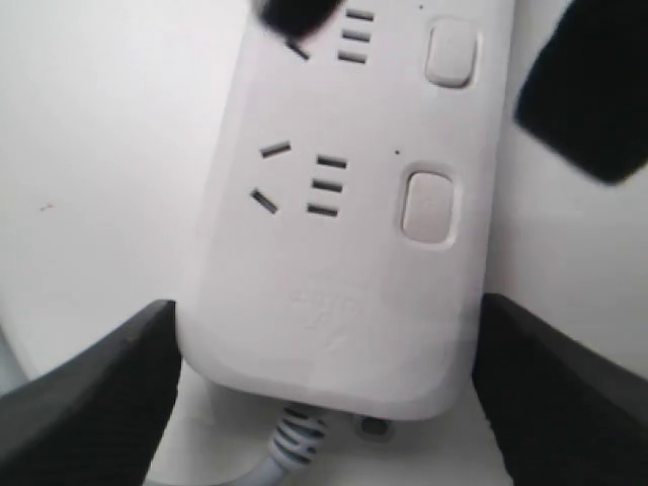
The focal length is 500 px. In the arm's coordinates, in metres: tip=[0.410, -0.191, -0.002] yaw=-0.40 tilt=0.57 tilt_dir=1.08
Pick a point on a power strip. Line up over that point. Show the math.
Power strip: pixel (334, 289)
Spot straight below the gripper: (329, 353)
Offset right in the image ≈ 0.000 m
Offset up in the image ≈ 0.014 m
Image right, in the arm's axes = (cos(yaw), sin(yaw)) = (cos(-0.40), sin(-0.40)) = (0.921, -0.389)
Image up, in the arm's axes = (-sin(yaw), cos(yaw)) = (0.389, 0.921)
Move = offset right × image right + offset up × image up = 0.000 × (0.921, -0.389) + 0.014 × (0.389, 0.921) = (0.005, 0.013) m
New position = tip + move = (0.410, -0.191) + (0.005, 0.013) = (0.415, -0.178) m
Distance to move = √(0.005² + 0.013²) = 0.014 m
Already lined up (within 0.02 m)? 0.014 < 0.02, so yes
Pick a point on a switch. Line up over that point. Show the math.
Switch: pixel (453, 41)
Spot straight below the gripper: (329, 353)
Offset right in the image ≈ 0.029 m
Offset up in the image ≈ 0.075 m
Image right, in the arm's axes = (cos(yaw), sin(yaw)) = (cos(-0.40), sin(-0.40)) = (0.921, -0.389)
Image up, in the arm's axes = (-sin(yaw), cos(yaw)) = (0.389, 0.921)
Move = offset right × image right + offset up × image up = 0.029 × (0.921, -0.389) + 0.075 × (0.389, 0.921) = (0.056, 0.058) m
New position = tip + move = (0.410, -0.191) + (0.056, 0.058) = (0.466, -0.133) m
Distance to move = √(0.056² + 0.058²) = 0.081 m
Already lined up (within 0.02 m)? 0.081 ≥ 0.02, so no
